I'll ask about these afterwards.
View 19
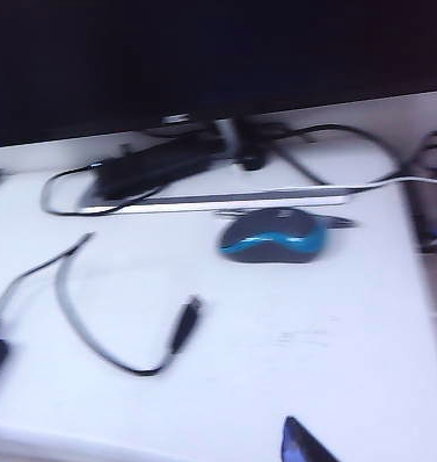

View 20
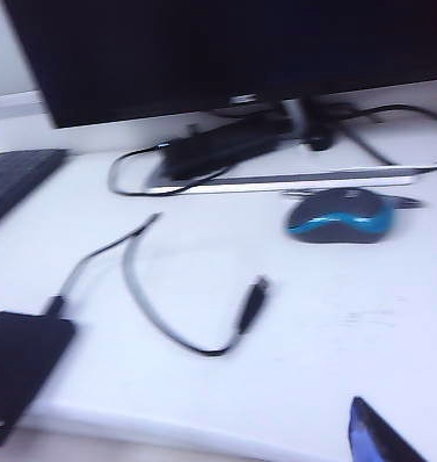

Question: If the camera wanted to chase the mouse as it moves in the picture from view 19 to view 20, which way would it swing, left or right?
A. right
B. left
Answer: A. right

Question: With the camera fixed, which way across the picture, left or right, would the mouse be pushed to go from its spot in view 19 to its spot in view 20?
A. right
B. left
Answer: A. right

